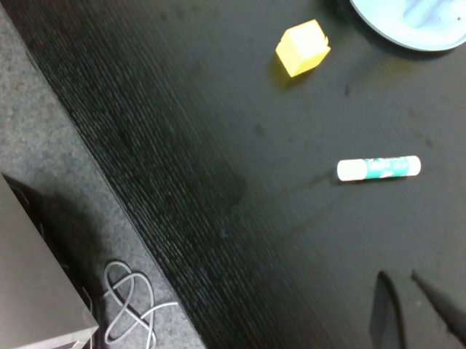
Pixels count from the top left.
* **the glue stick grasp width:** 2.1 centimetres
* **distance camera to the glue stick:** 44.8 centimetres
